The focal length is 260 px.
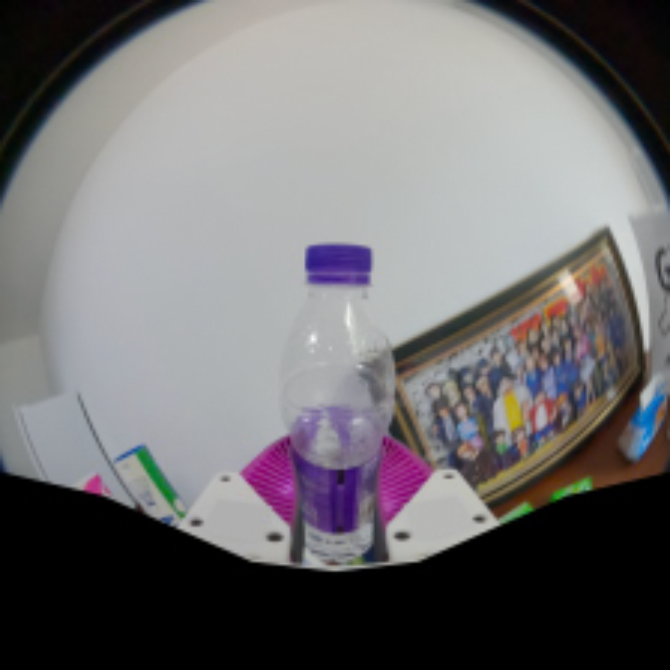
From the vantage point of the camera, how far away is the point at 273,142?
424mm

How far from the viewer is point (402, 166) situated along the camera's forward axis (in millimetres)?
390

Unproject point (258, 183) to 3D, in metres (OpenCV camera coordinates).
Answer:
(-0.154, -0.297, 0.441)

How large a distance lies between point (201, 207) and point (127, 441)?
30.21 inches

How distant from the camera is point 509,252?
369mm

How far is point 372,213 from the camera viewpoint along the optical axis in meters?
0.411

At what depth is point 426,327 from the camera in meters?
0.412

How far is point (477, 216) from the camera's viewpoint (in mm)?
375

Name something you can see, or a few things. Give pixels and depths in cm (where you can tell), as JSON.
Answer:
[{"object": "plain white wall", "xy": [300, 151], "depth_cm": 41.8}, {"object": "clear plastic water bottle", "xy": [339, 405]}, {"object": "purple cap", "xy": [339, 264]}]

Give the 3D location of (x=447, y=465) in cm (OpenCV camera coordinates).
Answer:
(17.7, 21.1, 35.3)

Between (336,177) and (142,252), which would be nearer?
(336,177)

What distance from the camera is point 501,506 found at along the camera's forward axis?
0.303m

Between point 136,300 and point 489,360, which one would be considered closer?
point 489,360

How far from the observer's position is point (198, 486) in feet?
1.794

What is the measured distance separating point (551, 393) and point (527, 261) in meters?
0.234

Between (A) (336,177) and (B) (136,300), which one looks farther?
(B) (136,300)

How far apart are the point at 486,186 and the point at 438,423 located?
42.5 centimetres

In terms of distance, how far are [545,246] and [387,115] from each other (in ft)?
1.330
